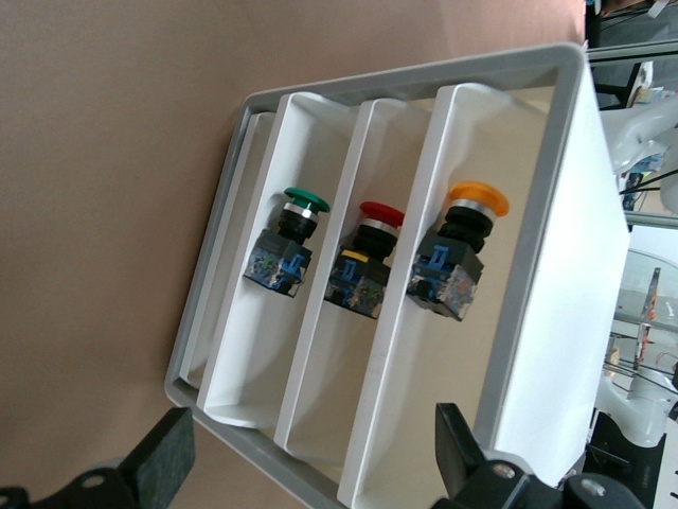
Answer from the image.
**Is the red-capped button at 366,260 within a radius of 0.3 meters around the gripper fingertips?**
Yes.

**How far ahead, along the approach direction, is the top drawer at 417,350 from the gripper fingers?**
Roughly 0.095 meters.

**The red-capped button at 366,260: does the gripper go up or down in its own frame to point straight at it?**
Up.

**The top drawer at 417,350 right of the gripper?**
Yes.

